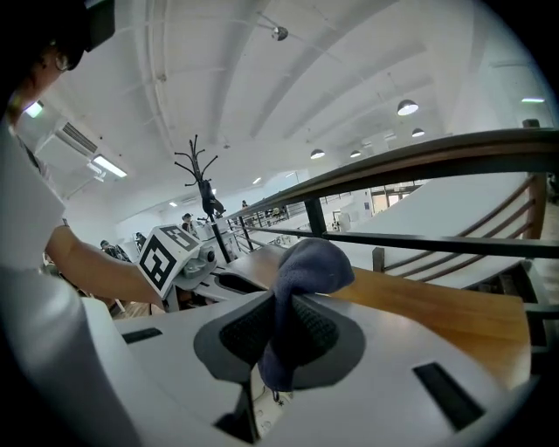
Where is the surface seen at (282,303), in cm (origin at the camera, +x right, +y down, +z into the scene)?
(0.1, 6.1, 9.6)

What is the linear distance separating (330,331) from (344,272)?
0.060 metres

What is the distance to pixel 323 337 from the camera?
2.51 inches

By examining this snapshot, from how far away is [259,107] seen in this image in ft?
10.832

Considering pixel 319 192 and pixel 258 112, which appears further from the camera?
pixel 258 112

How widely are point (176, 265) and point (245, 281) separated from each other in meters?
0.111

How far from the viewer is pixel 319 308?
7.3 cm

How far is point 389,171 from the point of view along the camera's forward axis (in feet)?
0.826

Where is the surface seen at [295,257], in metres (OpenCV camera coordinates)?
(0.012, 0.028, 0.114)

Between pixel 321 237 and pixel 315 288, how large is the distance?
1.659 ft

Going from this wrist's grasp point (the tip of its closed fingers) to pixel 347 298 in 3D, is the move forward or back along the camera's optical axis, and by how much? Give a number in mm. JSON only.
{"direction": "forward", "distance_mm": 156}

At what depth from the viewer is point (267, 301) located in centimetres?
9.0

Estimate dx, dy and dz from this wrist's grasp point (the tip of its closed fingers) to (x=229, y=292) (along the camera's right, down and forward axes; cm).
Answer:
(-6.2, 3.4, 5.0)

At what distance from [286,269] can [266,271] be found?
17.85 inches

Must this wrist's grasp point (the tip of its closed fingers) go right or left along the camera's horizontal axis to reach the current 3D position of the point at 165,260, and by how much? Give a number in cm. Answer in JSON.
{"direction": "left", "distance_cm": 12.9}

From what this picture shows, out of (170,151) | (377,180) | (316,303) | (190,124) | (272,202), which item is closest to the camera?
(316,303)

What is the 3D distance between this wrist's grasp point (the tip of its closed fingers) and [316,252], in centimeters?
4.8

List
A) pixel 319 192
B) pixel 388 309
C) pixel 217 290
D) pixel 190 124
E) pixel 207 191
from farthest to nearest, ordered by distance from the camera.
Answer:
pixel 190 124, pixel 207 191, pixel 319 192, pixel 388 309, pixel 217 290

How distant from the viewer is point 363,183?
0.324 meters

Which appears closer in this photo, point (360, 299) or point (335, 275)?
point (335, 275)

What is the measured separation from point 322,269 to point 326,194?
1.297 feet

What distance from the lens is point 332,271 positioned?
107 millimetres

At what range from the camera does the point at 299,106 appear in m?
3.524

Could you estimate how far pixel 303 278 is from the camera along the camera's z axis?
101 millimetres

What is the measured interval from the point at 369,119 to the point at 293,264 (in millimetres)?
6908

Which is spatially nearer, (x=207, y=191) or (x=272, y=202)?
(x=272, y=202)

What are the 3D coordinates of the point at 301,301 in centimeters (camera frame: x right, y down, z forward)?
(1.4, 5.2, 8.5)
